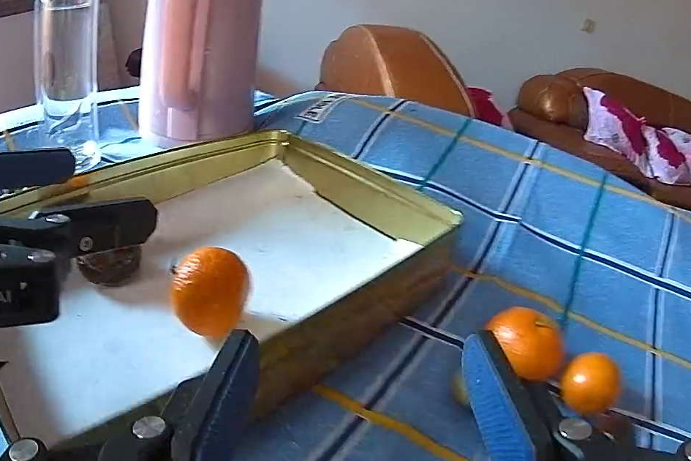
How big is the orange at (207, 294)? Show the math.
Real size: about 4.4 cm
Edges: (198, 333), (219, 247)
Apparent size = sqrt((219 - 198)^2 + (333 - 247)^2) = 89 px
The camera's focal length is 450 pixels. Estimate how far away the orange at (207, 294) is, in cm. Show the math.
Distance from the camera = focal length * real size / apparent size = 450 * 4.4 / 89 = 22.2 cm
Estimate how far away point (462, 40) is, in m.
2.429
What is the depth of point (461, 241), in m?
0.353
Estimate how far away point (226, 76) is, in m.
0.433
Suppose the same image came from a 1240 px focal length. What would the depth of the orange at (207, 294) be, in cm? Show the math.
Distance from the camera = focal length * real size / apparent size = 1240 * 4.4 / 89 = 61.3 cm
